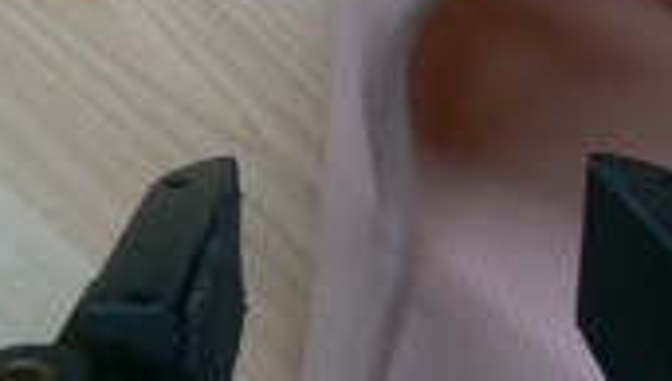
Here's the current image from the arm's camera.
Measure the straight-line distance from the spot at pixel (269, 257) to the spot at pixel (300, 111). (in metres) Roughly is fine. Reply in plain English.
The 3D distance between the spot at pixel (269, 257) and the spot at pixel (300, 111) comes to 0.03 m.
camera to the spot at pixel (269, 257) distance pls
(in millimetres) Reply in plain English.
Relative to the camera, the spot at pixel (269, 257) sits at a depth of 165 mm.
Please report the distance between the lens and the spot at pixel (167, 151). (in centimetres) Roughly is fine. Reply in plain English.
From the viewpoint of this photo, the spot at pixel (167, 151) is 17 cm away.
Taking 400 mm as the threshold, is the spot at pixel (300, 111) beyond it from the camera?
no
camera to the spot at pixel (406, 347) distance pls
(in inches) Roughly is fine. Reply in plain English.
From the viewpoint of this photo, the spot at pixel (406, 347) is 5 in away.
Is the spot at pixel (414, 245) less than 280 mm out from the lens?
yes
